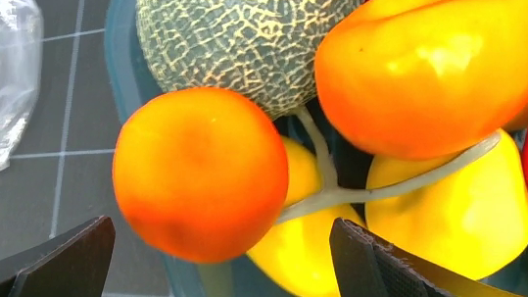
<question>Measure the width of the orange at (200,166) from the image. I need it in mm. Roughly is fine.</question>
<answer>About 69 millimeters.</answer>
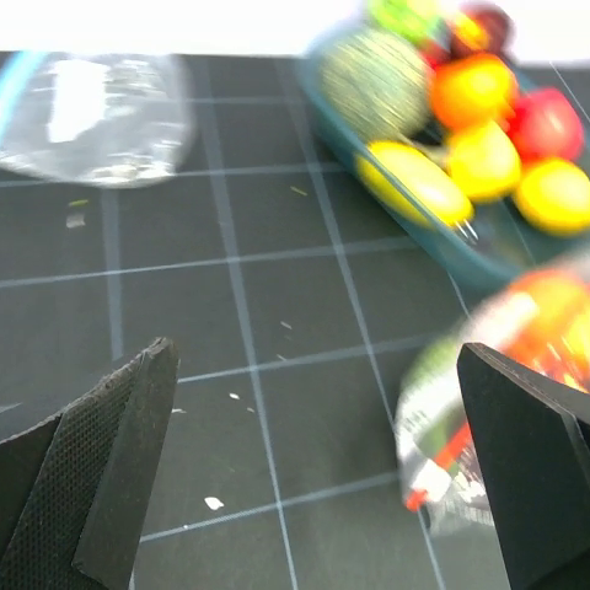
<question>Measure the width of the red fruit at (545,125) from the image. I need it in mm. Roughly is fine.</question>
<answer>About 73 millimeters.</answer>
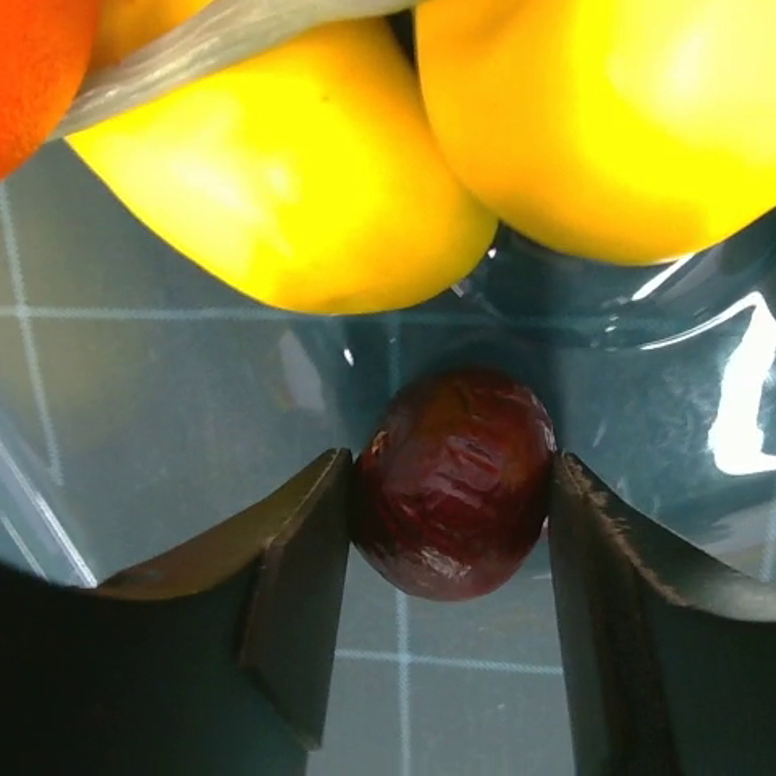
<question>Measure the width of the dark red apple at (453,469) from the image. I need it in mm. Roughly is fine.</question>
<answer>About 40 millimeters.</answer>
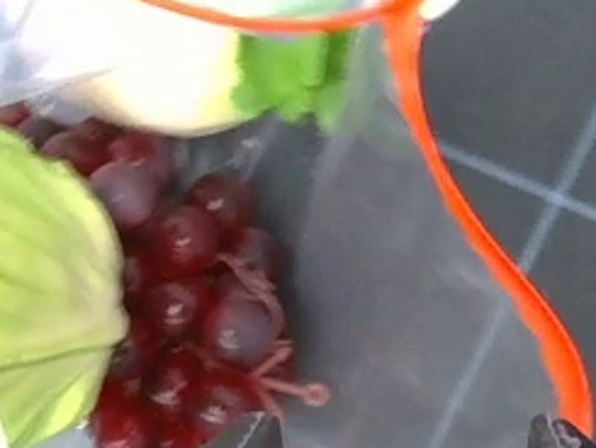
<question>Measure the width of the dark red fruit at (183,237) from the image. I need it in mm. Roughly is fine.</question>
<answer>About 21 millimeters.</answer>
